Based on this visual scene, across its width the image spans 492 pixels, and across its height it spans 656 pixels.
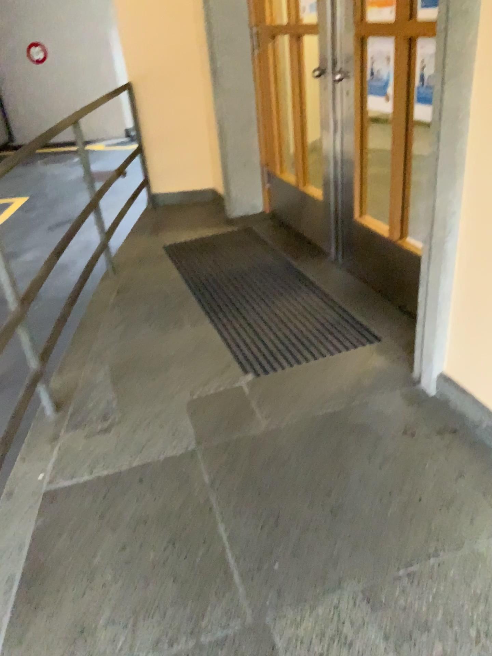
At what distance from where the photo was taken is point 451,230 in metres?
1.74

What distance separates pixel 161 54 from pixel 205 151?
76 cm

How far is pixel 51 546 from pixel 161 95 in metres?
3.47

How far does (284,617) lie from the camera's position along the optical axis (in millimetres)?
1368

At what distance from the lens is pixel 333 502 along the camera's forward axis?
167 centimetres

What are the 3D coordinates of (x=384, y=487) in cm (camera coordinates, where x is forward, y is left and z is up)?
(170, -43, -52)

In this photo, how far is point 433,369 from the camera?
2014 mm

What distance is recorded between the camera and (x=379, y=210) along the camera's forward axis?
385 centimetres

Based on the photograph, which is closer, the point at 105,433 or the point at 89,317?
the point at 105,433

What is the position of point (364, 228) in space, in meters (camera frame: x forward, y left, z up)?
(2.83, -0.62, 0.48)

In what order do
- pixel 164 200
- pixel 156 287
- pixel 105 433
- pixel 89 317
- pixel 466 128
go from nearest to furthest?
pixel 466 128
pixel 105 433
pixel 89 317
pixel 156 287
pixel 164 200

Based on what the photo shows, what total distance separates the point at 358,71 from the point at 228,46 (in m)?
1.39

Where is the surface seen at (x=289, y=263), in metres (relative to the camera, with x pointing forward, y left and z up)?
(3.27, -0.27, 0.34)

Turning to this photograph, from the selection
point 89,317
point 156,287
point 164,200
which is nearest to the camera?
point 89,317

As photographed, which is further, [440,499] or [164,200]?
[164,200]

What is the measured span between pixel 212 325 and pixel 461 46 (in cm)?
160

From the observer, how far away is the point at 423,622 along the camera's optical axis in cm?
132

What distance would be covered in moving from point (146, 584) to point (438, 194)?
1.44m

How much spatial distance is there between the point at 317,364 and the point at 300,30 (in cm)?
189

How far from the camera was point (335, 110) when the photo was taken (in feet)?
8.93

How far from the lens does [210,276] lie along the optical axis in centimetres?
320

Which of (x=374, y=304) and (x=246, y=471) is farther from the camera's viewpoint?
(x=374, y=304)

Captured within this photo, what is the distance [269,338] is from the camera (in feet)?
8.28
